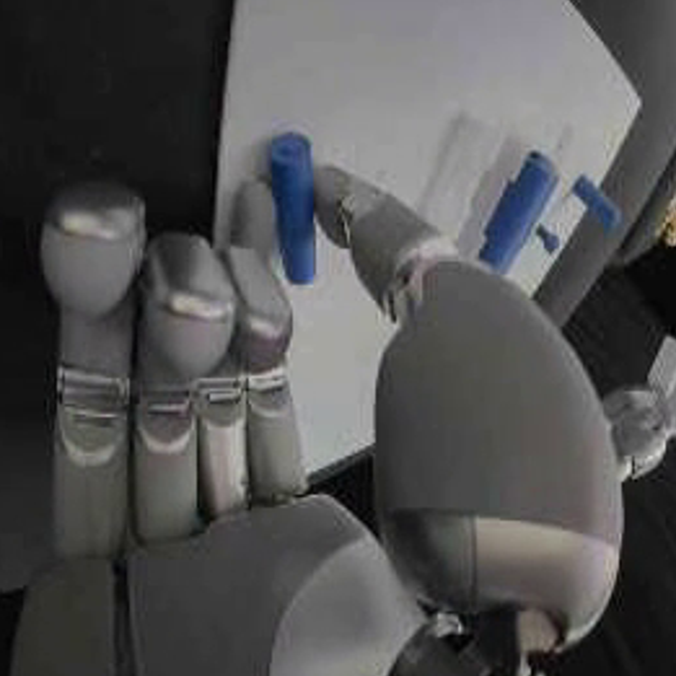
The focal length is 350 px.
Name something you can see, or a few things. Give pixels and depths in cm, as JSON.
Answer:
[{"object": "smooth blue peg", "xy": [291, 205], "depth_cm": 11.5}]

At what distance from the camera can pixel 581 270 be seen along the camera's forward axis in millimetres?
475

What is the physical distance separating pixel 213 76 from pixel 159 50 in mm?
18

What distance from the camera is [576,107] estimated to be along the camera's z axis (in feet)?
0.59

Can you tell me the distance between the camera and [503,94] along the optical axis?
144 mm

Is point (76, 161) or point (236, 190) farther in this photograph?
point (236, 190)

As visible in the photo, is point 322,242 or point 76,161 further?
point 322,242

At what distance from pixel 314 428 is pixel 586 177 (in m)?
0.28

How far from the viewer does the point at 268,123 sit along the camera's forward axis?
4.08 inches

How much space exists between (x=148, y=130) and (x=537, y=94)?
0.19 metres

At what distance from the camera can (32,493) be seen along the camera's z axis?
17.2 centimetres

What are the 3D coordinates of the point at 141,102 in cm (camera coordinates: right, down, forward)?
(-5.8, -5.6, 8.3)

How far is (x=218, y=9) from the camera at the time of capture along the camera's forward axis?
77 millimetres

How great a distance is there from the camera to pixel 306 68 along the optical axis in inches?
3.83

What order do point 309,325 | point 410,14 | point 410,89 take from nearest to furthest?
point 410,14
point 410,89
point 309,325

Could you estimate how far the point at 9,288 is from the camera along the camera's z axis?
0.09 meters

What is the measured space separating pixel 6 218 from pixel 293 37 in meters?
0.11

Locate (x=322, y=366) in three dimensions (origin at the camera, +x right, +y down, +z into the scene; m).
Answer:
(-0.010, 0.015, 0.222)
